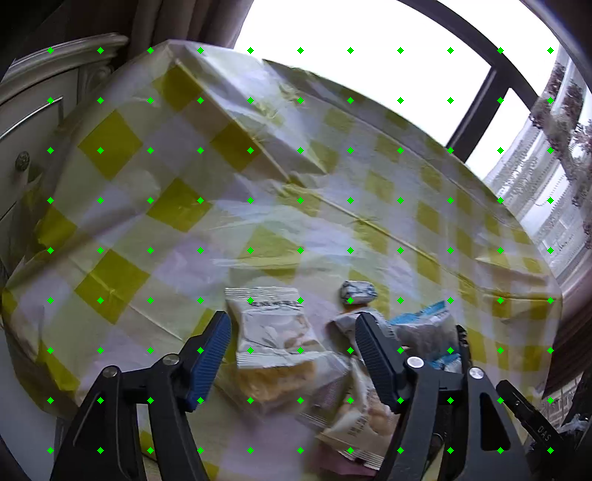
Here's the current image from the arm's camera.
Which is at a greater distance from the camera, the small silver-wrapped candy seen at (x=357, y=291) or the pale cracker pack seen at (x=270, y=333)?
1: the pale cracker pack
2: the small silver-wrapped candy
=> 2
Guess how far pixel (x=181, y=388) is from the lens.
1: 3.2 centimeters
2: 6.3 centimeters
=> 2
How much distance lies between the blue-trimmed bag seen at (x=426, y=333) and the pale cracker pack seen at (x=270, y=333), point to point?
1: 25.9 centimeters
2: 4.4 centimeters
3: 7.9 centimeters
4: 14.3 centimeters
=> 4
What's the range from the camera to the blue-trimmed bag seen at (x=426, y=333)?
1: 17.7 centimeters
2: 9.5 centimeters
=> 1
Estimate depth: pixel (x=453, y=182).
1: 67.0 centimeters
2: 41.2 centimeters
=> 2
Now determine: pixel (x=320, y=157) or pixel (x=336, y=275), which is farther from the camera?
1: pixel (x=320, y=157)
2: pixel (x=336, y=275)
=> 1
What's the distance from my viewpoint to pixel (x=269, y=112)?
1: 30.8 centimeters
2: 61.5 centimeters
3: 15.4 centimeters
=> 1
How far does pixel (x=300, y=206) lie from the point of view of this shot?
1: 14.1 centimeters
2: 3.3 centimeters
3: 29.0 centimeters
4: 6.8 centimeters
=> 3
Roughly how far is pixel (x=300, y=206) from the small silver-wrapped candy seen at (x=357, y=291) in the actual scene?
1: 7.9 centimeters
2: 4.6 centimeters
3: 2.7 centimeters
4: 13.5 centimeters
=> 4
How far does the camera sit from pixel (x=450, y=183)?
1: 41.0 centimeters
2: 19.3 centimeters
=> 1
